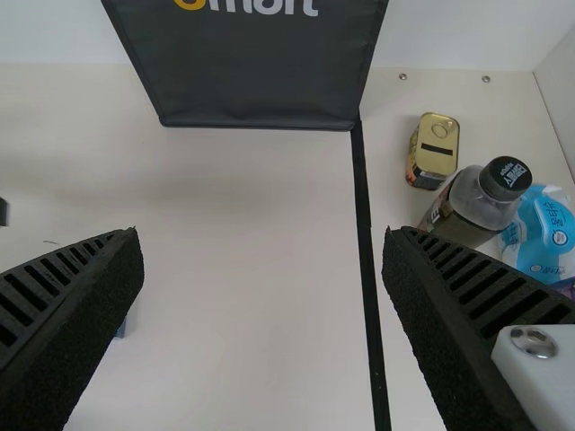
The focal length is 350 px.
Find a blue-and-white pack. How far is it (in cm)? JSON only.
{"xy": [535, 244], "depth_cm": 41.5}
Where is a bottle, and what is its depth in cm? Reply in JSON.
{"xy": [473, 208], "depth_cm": 34.5}
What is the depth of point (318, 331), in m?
0.42
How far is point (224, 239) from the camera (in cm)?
46.7
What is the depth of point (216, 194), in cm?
49.5
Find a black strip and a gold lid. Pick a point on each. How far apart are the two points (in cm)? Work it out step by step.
Black strip: at (358, 152), depth ~ 52.9 cm
Gold lid: at (437, 138), depth ~ 48.4 cm
Offset across the image ~ 10.2 cm
Depth offset = 52.9 - 48.4 = 4.5 cm
Distance = sqrt(offset across the image**2 + depth offset**2) = sqrt(10.2**2 + 4.5**2) = 11.1 cm
